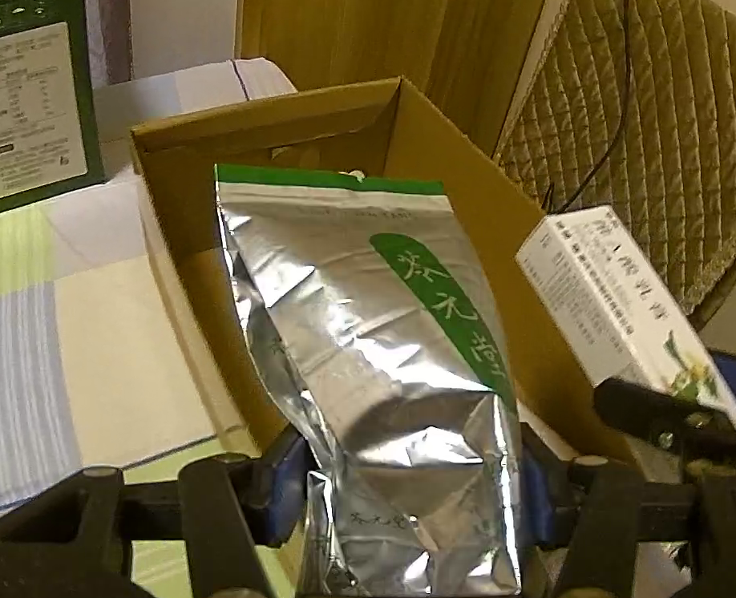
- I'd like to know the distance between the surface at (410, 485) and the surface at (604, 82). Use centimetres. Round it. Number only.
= 76
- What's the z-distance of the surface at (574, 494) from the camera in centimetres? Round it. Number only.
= 10
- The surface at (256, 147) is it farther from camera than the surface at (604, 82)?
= No
